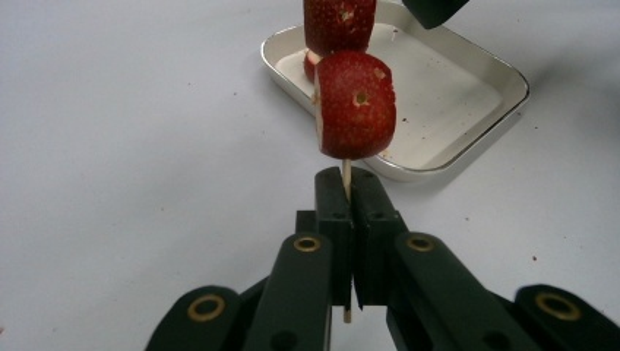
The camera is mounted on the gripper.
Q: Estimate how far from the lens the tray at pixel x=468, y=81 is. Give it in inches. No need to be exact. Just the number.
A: 10
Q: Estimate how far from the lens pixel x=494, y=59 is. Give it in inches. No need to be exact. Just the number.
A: 9
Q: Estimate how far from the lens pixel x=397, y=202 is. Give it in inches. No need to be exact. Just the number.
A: 7
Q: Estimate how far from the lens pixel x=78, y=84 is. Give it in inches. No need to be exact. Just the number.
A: 8
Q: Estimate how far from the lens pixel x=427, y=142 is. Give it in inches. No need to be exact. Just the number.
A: 8
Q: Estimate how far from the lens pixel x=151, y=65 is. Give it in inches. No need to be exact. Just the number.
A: 9
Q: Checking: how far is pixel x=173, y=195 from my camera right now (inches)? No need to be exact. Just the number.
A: 6
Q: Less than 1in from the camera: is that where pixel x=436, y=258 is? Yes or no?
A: No
